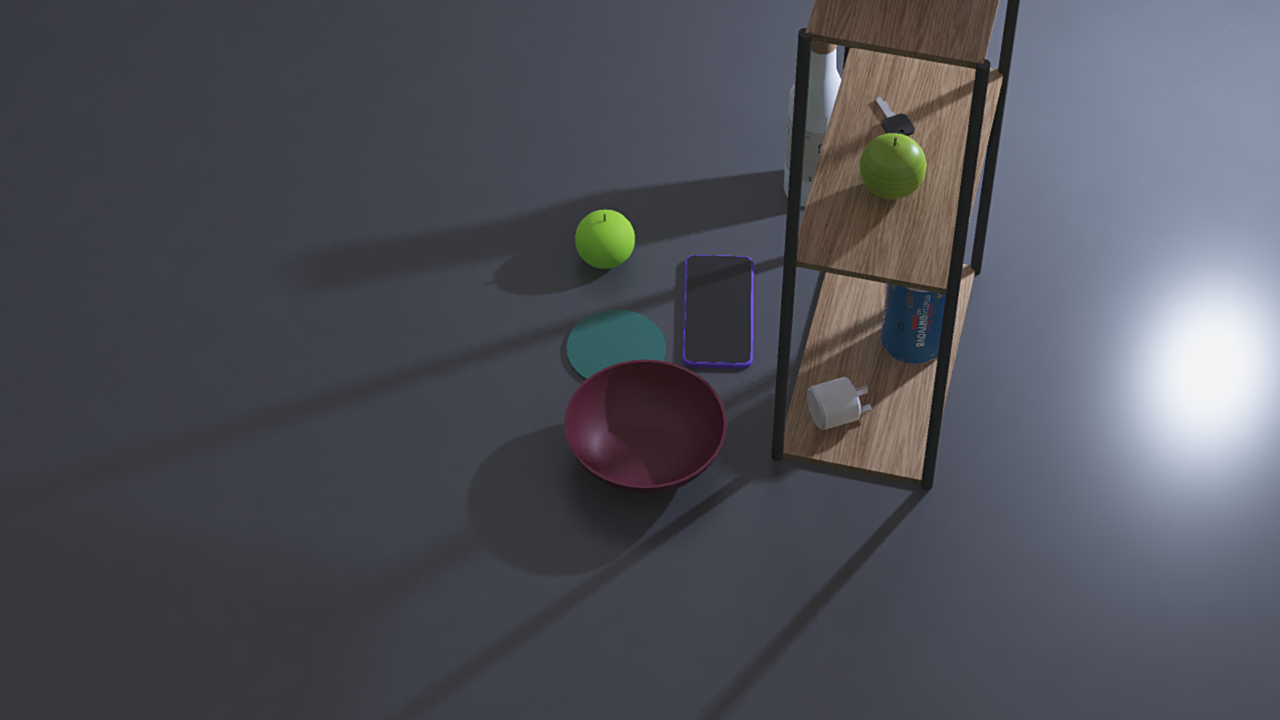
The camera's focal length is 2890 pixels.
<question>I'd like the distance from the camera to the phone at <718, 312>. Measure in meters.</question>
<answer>2.98</answer>
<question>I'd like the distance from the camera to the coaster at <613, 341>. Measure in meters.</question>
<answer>2.96</answer>
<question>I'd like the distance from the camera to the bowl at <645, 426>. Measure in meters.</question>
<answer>2.89</answer>
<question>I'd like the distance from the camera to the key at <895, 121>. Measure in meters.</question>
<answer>2.75</answer>
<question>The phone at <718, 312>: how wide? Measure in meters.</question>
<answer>0.07</answer>
